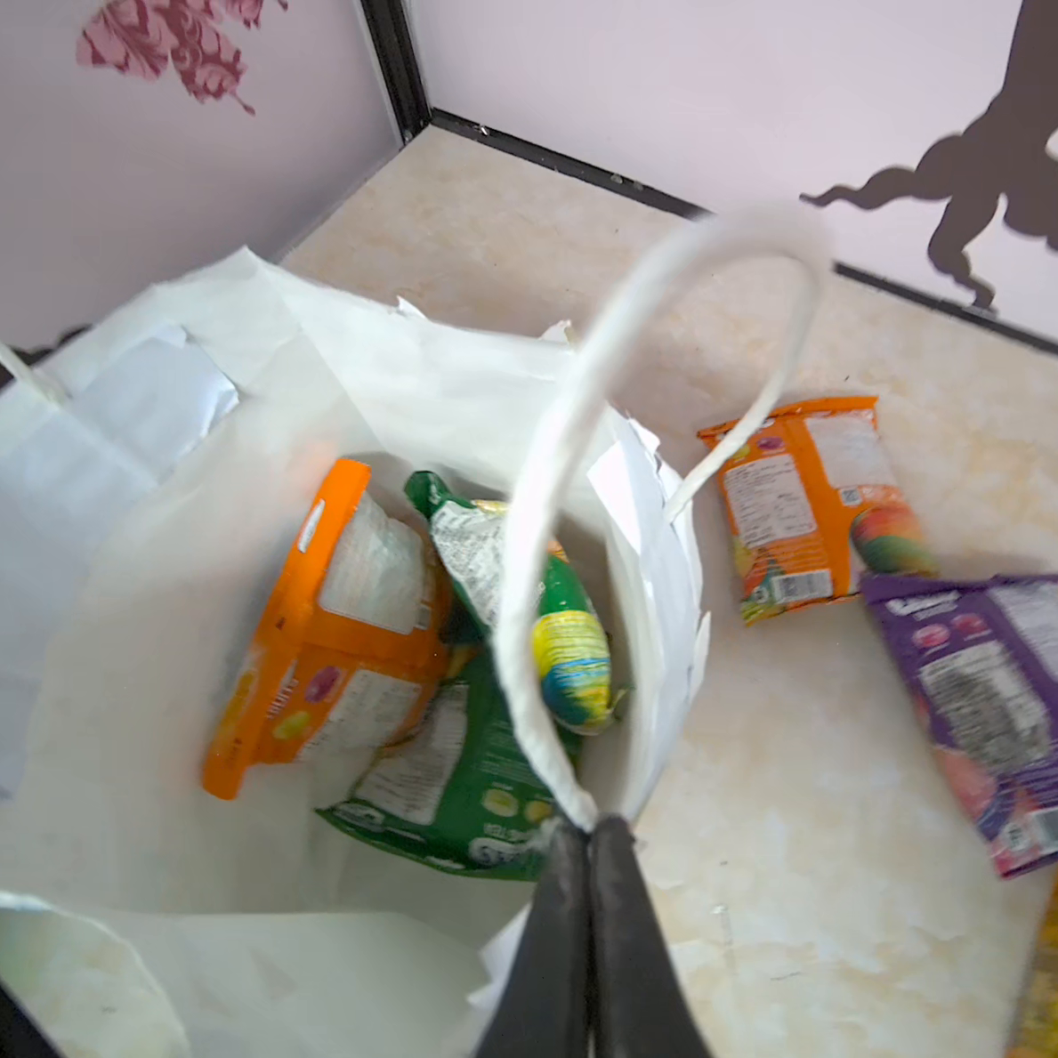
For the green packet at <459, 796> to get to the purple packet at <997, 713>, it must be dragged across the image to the right.
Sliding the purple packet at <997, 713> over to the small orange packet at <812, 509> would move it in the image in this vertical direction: up.
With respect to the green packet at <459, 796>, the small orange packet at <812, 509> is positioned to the right in the frame.
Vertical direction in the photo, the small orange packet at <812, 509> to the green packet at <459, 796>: down.
